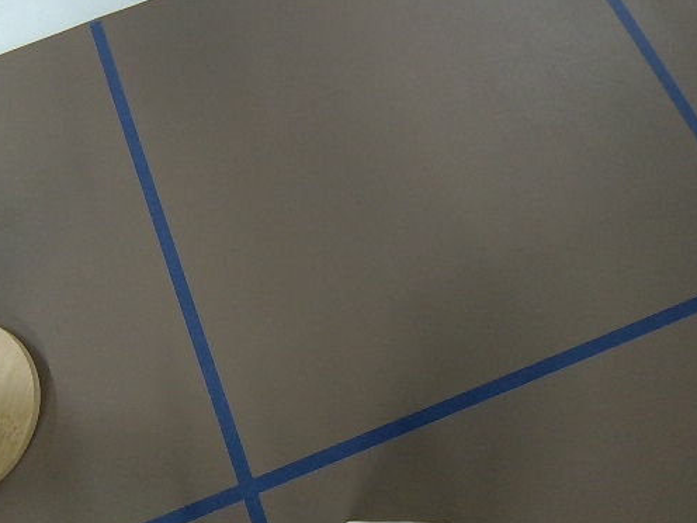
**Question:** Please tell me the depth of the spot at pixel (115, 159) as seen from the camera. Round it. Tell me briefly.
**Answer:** Roughly 51 cm from the viewpoint.

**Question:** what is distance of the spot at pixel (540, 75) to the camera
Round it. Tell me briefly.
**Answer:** It's about 51 cm away.

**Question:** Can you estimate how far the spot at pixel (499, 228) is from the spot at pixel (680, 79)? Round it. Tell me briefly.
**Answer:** Just about 19 cm.

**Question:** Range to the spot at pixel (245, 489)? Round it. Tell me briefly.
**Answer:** I'd say 44 cm.

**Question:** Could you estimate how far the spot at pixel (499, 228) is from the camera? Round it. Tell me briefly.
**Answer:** I'd say 48 cm.

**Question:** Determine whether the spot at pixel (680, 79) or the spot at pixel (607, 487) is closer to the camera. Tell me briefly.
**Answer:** The spot at pixel (607, 487), I think.

